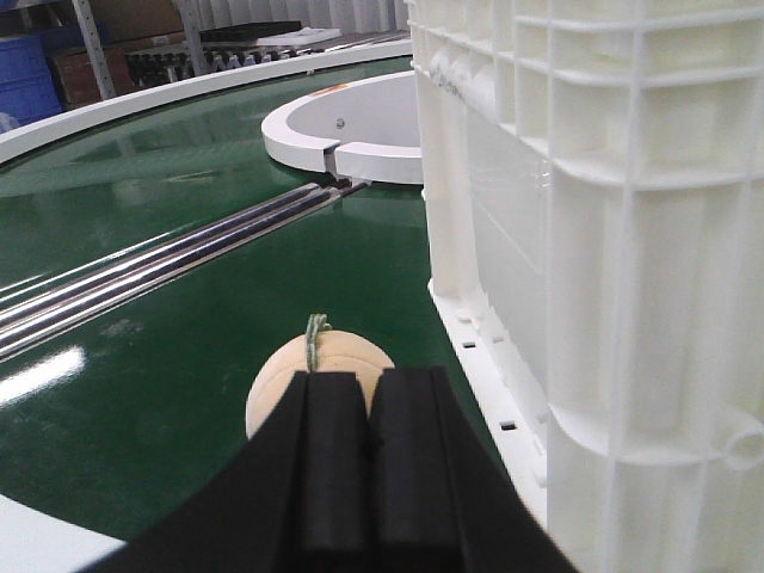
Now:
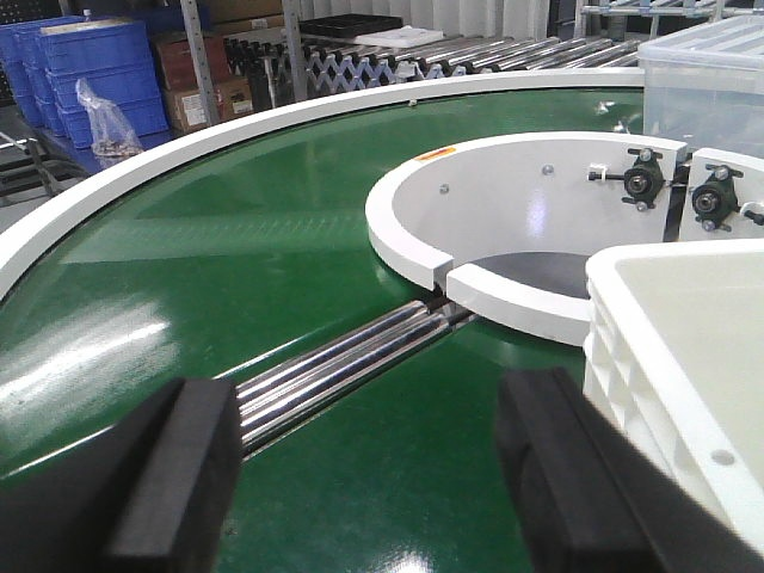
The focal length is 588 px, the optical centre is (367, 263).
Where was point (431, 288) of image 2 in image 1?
[323, 170]
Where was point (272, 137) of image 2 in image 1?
[173, 108]
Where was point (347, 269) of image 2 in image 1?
[246, 173]
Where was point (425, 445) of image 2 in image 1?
[316, 260]
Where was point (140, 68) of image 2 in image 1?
[36, 82]
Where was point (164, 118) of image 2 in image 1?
hidden
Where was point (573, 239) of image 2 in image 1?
hidden
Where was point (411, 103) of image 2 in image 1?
[308, 73]
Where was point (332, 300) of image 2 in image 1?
[231, 193]
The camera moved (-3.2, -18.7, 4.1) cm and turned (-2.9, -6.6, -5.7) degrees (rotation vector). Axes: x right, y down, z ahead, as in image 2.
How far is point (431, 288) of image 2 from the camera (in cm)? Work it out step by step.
Same point in image 1: (323, 170)
Lens distortion: small
With the camera's turn undone = (323, 170) rotated by (2.9, 6.6, 5.7) degrees = (402, 139)
Parallax in y = 139 - 288 = -149 px
Pixels from centre = 139 - 263 = -124 px
Depth = (focal length * move down - pixels from centre * move ahead) / parallax = (588 * (-18.7) - (-124) * 4.1) / (-149) = (-10995.6 - (-508.4)) / (-149) = -10487.2 / (-149) = 70.4 cm
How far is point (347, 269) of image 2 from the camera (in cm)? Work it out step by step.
Same point in image 1: (246, 173)
Lens distortion: small
With the camera's turn undone = (246, 173) rotated by (2.9, 6.6, 5.7) degrees = (325, 136)
Parallax in y = 136 - 269 = -133 px
Pixels from centre = 136 - 263 = -127 px
Depth = (focal length * move down - pixels from centre * move ahead) / parallax = (588 * (-18.7) - (-127) * 4.1) / (-133) = (-10995.6 - (-520.7)) / (-133) = -10474.9 / (-133) = 78.8 cm
